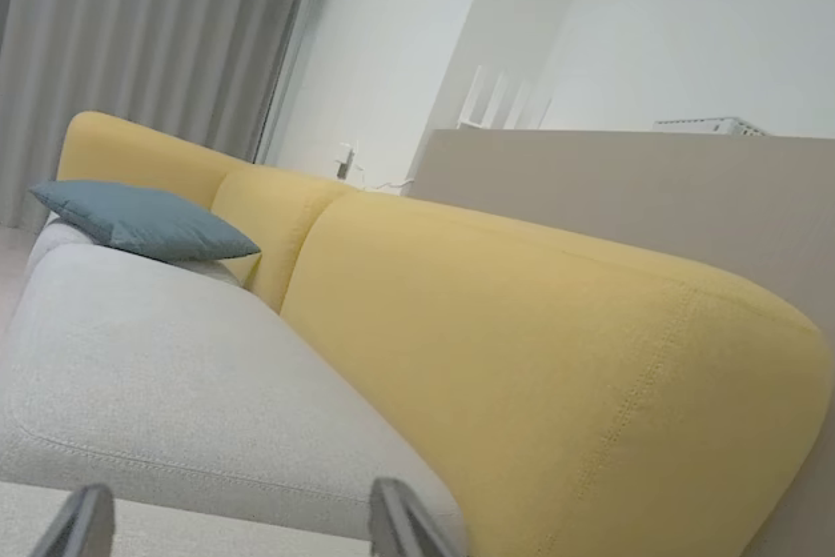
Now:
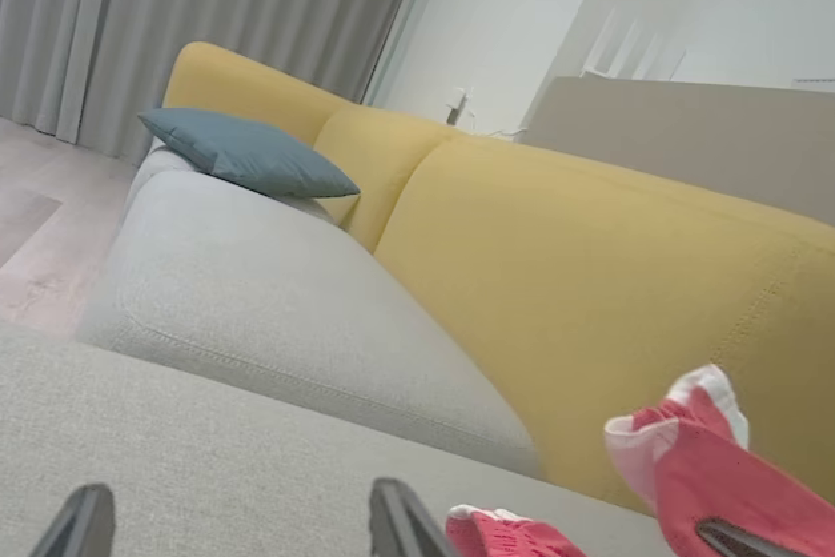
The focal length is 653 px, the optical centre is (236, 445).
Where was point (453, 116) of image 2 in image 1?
[342, 171]
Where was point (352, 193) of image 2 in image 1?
[253, 253]
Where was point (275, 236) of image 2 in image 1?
[176, 309]
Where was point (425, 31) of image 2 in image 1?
[308, 90]
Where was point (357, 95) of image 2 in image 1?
[250, 154]
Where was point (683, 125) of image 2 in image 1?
[559, 171]
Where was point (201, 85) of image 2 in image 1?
[93, 155]
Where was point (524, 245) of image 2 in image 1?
[424, 301]
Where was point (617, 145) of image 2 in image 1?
[499, 192]
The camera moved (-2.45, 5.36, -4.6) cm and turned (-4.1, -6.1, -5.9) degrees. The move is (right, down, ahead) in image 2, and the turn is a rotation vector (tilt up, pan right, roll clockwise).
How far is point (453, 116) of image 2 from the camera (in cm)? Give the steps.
In image 1: (342, 171)
Lens distortion: small
Without the rotation = (342, 171) rotated by (4.1, 6.1, 5.9) degrees = (452, 123)
Disparity in y = 123 - 116 = 7 px, too small to triangulate
Depth ≈ 223.6 cm
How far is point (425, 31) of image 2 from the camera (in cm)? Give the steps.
In image 1: (308, 90)
Lens distortion: too large to triangulate
Depth ≈ 277.1 cm
